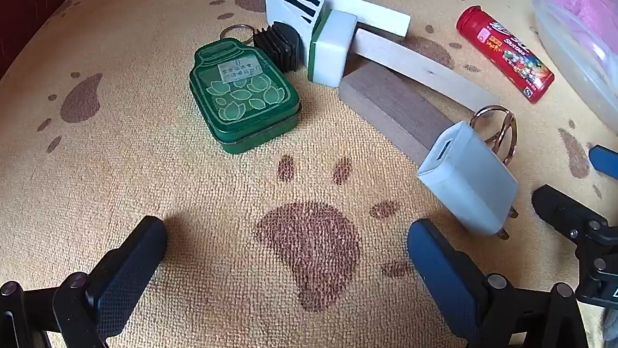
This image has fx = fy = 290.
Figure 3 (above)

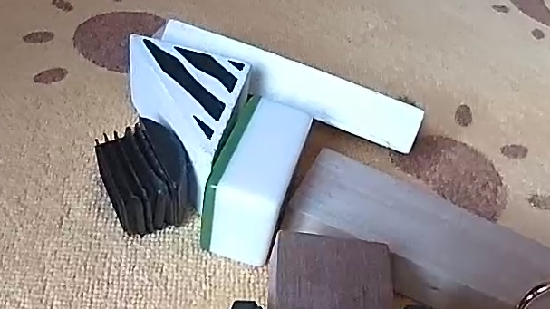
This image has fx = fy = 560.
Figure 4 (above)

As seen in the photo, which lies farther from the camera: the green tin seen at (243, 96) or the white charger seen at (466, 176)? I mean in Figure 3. The green tin
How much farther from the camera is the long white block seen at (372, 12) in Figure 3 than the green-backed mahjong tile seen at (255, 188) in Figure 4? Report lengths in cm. 2.8 cm
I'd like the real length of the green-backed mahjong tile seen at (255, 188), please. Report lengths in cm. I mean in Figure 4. 4.5 cm
